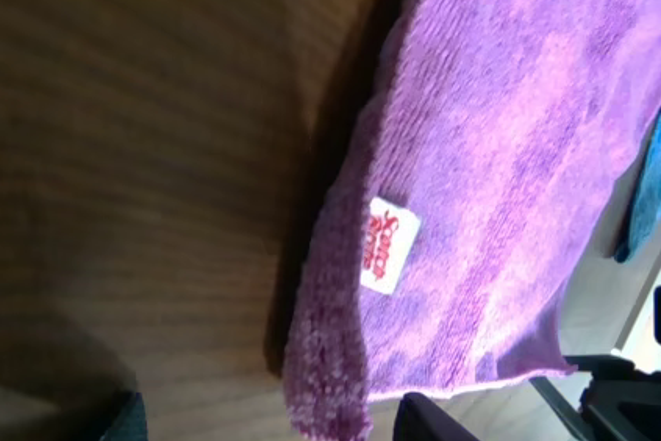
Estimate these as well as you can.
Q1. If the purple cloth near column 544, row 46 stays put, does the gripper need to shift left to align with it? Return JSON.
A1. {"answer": false}

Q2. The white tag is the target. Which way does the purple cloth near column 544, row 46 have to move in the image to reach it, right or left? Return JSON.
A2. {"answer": "left"}

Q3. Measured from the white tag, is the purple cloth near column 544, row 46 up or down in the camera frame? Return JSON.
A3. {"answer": "up"}

